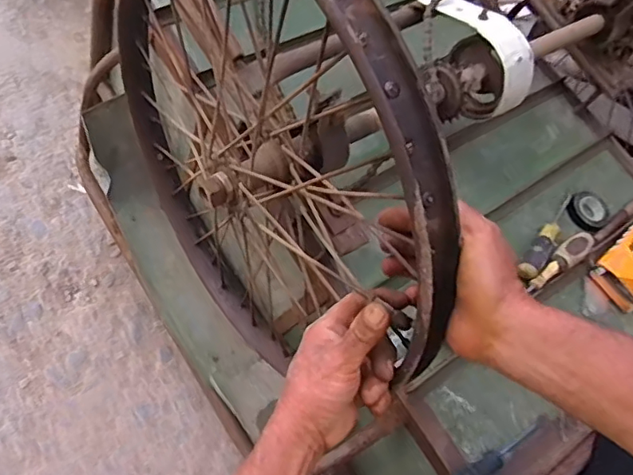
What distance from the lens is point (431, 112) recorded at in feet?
1.255

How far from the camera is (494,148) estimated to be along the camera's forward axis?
922mm

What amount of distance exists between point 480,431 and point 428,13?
530mm

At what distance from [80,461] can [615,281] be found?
84.1cm

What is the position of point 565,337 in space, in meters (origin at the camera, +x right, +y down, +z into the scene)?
(0.164, 0.067, 0.400)

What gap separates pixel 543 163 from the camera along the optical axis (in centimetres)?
94.7

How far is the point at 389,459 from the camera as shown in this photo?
2.516ft

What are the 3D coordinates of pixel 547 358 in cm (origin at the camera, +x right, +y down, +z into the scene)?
(15.4, 8.3, 40.4)

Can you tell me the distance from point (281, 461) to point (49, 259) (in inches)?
31.07

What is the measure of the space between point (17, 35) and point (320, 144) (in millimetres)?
1173

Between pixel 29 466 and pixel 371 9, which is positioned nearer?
pixel 371 9

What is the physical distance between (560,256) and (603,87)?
1.030 ft

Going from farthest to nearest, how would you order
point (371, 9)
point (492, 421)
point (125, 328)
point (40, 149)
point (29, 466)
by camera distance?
point (40, 149)
point (125, 328)
point (29, 466)
point (492, 421)
point (371, 9)

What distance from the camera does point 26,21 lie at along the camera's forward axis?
4.652 ft

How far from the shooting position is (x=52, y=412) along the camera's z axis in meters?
0.865

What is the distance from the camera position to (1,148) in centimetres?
116.6

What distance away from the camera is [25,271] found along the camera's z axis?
101.0cm

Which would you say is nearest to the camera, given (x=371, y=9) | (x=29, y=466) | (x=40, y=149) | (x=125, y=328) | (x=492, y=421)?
(x=371, y=9)

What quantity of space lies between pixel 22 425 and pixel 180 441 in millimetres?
254

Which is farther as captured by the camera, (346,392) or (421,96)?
(346,392)

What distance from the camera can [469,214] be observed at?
0.427 m

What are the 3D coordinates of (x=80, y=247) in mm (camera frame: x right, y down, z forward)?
(-470, 19, 1059)

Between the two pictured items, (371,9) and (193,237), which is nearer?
(371,9)
